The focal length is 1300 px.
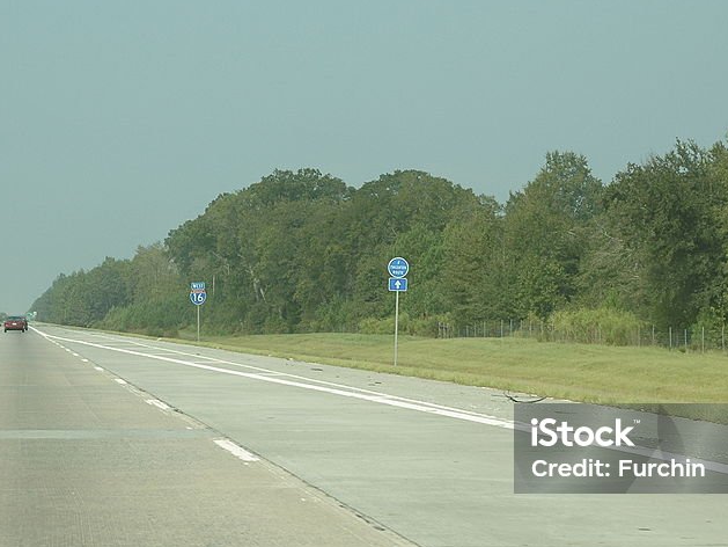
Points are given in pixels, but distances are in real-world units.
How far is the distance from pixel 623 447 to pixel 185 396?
12567mm

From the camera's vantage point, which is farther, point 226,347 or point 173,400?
point 226,347

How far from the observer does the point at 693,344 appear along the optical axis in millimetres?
64196

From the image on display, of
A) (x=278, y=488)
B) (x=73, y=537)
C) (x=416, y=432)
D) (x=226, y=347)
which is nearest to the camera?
(x=73, y=537)

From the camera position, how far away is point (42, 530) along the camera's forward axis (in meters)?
9.68

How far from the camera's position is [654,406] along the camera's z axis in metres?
21.4

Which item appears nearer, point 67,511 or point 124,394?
point 67,511

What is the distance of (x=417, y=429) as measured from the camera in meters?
18.5

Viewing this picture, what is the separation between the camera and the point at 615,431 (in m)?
17.2

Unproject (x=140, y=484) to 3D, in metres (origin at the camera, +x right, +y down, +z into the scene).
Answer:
(-2.11, 2.00, 12.30)

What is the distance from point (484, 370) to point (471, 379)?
43.0ft

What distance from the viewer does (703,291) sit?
68.8 m

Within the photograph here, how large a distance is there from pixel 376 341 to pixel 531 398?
5273cm

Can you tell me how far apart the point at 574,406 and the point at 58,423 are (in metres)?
8.44

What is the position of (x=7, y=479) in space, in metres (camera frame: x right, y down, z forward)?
(-3.48, 2.01, 12.75)

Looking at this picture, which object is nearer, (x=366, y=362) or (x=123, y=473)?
(x=123, y=473)

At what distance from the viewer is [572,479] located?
42.7 feet

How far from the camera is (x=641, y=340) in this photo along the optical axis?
70481 mm

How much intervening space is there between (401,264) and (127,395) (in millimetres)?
16811

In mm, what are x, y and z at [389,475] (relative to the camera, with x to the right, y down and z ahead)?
(257, 2042, 13085)

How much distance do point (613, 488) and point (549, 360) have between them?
3736cm

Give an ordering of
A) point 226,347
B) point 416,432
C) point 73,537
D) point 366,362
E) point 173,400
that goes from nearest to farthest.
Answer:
point 73,537, point 416,432, point 173,400, point 366,362, point 226,347

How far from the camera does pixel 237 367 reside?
138 ft
